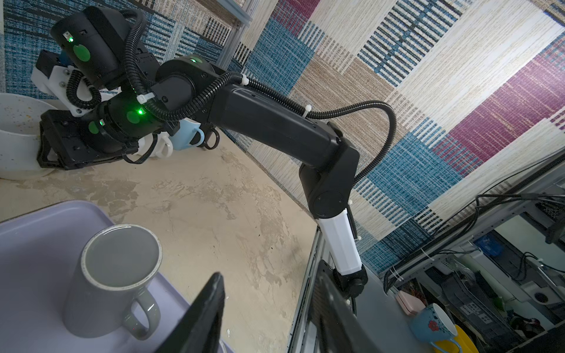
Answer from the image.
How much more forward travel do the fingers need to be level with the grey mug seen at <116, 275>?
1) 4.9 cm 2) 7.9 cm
2
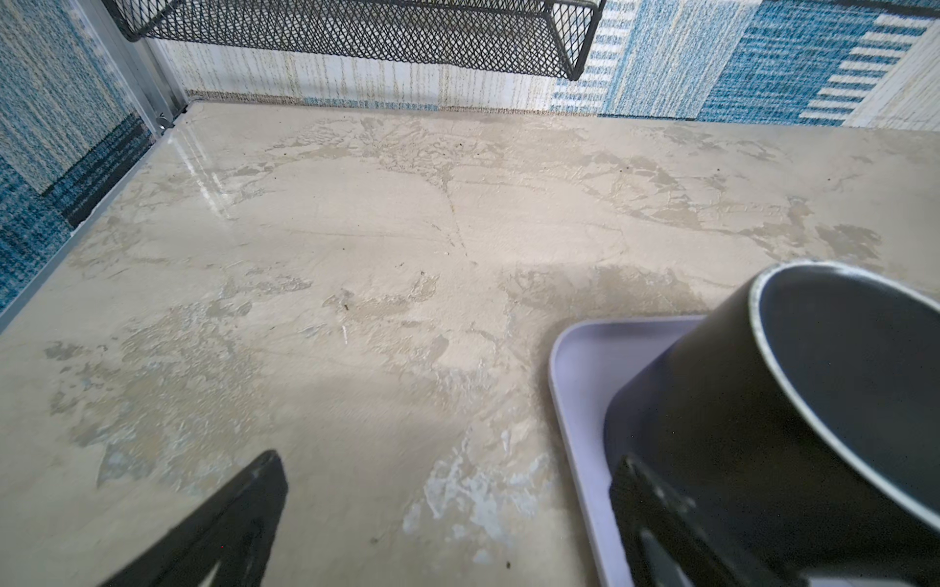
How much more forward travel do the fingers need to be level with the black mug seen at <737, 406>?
0.9 cm
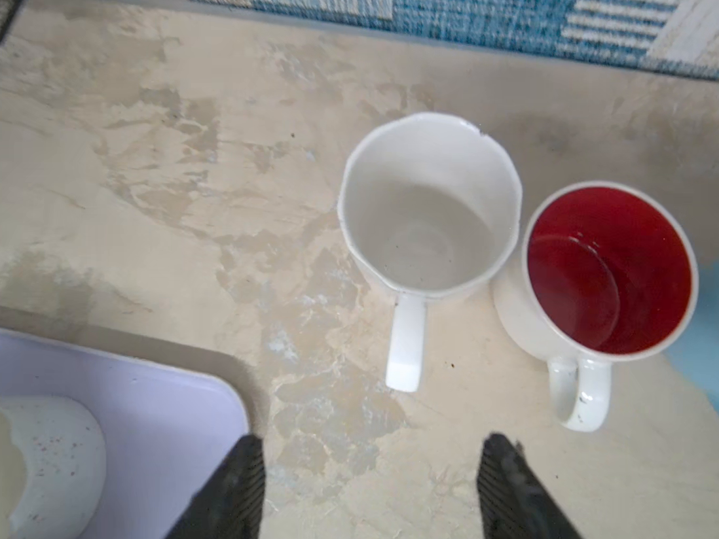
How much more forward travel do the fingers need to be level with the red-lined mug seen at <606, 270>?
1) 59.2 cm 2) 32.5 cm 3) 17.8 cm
3
